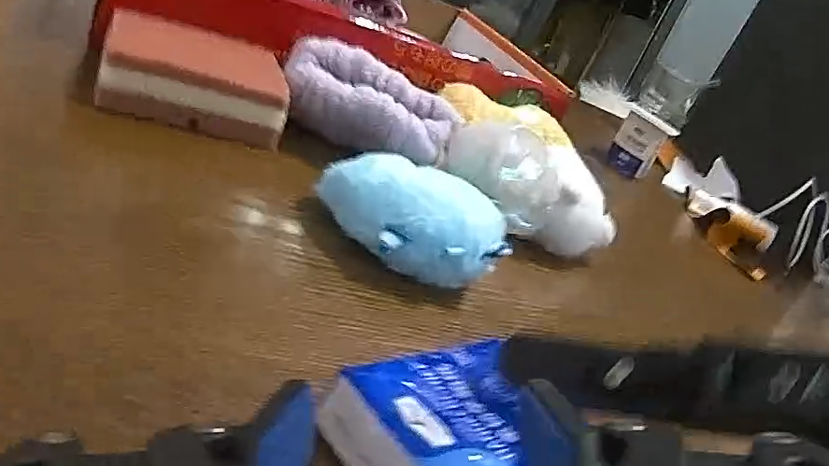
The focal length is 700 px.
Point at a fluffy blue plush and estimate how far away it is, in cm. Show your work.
Position in the image: (421, 218)
Edges: (324, 173), (494, 258)
Span in the image = √((494 − 324)² + (258 − 173)²) = 190 px
Real span ≈ 8.6 cm
Distance from the camera = focal length × real span / span in the image = 700 × 8.6 / 190 = 31.7 cm
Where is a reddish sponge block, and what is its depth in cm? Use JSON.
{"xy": [166, 71], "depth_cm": 32.0}
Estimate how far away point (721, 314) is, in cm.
46.8
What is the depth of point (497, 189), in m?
0.362
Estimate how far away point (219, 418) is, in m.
0.191
